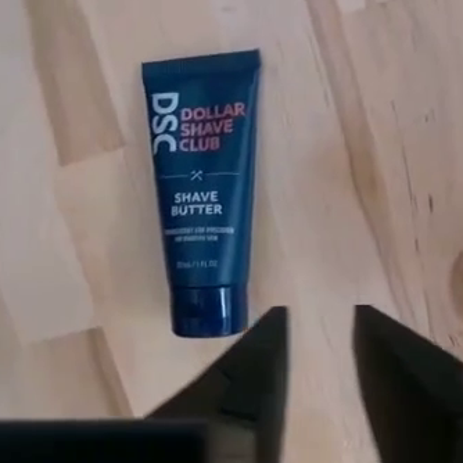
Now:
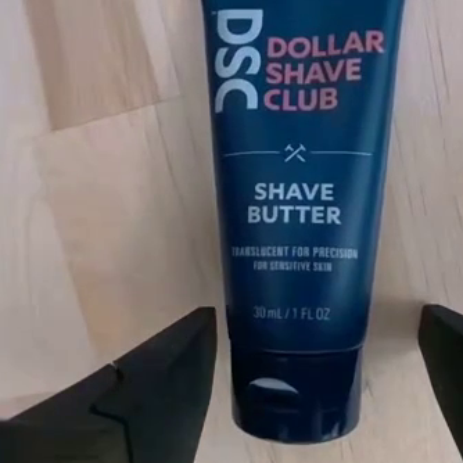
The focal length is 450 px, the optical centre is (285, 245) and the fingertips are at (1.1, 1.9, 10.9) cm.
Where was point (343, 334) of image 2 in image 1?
[227, 274]
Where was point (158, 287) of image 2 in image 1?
[130, 260]
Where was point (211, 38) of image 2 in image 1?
[149, 110]
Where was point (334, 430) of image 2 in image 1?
[229, 329]
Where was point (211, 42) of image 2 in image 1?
[149, 112]
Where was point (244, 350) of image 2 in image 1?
[178, 286]
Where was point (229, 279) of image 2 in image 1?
[167, 248]
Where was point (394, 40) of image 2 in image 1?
[253, 107]
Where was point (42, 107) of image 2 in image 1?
[54, 151]
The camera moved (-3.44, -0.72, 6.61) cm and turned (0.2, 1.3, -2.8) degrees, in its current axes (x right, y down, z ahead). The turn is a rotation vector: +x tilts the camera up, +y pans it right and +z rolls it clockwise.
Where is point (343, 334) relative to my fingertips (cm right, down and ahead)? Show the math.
In image 1: (227, 274)
Lens distortion: small
Without the rotation = (227, 274) rotated by (-0.2, -1.3, 2.8) degrees = (215, 273)
Disparity in x = 215 - 343 = -128 px
Pixels from centre = 215 - 285 = -70 px
Depth = (focal length * move right - pixels from centre * move ahead) / disparity = (450 * (-3.44) - (-70) * 6.61) / (-128) = (-1548 - (-462.7)) / (-128) = -1085.3 / (-128) = 8.5 cm
Right of the camera = (x - centre x) * depth / focal length = (343 - 285) * 8.5 / 450 = 1.1 cm
Down from the camera = (y - centre y) * depth / focal length = (334 - 245) * 8.5 / 450 = 1.7 cm
Offset = (right, down, depth) - fingertips = (1.1, 1.7, 8.5) - (1.1, 1.9, 10.9) = (0.0, -0.2, -2.4) cm
Between the fingers? yes
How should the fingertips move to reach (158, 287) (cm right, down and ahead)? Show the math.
In image 1: (130, 260)
Lens distortion: small
Without the rotation = (130, 260) rotated by (-0.2, -1.3, 2.8) degrees = (118, 254)
Disparity in x = 118 - 158 = -40 px
Pixels from centre = 118 - 285 = -167 px
Depth = (focal length * move right - pixels from centre * move ahead) / disparity = (450 * (-3.44) - (-167) * 6.61) / (-40) = (-1548 - (-1103.87)) / (-40) = -444.13 / (-40) = 11.1 cm
Right of the camera = (x - centre x) * depth / focal length = (158 - 285) * 11.1 / 450 = -3.1 cm
Down from the camera = (y - centre y) * depth / focal length = (287 - 245) * 11.1 / 450 = 1.0 cm
Offset = (right, down, depth) - fingertips = (-3.1, 1.0, 11.1) - (1.1, 1.9, 10.9) = (-4.2, -0.9, 0.2) cm
Between the fingers? maybe
